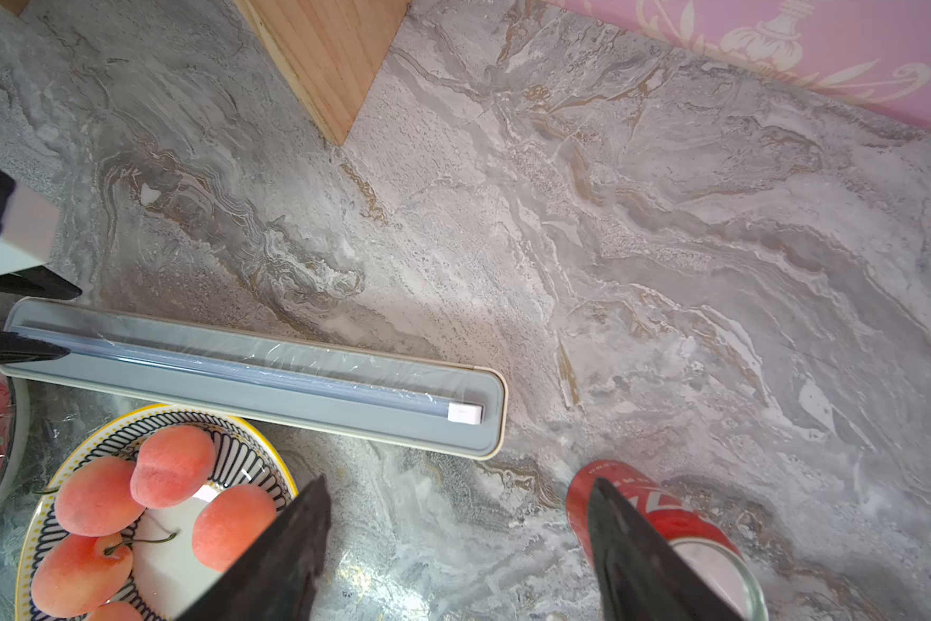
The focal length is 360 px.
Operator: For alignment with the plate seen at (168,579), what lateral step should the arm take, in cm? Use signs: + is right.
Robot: -21.6
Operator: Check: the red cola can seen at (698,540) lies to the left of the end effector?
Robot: no
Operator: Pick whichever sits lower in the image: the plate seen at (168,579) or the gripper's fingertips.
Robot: the plate seen at (168,579)
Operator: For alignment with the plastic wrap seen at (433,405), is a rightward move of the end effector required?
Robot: no
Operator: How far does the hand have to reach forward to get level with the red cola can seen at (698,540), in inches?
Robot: 1.5
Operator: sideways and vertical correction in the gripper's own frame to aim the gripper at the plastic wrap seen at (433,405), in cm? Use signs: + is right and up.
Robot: [-1.4, -7.2]
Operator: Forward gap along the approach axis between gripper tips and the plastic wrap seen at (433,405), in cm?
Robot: 11.2
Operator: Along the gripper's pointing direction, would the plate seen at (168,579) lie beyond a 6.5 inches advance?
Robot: no
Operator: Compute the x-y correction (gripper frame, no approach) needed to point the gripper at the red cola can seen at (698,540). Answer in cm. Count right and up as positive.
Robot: [11.0, -7.7]
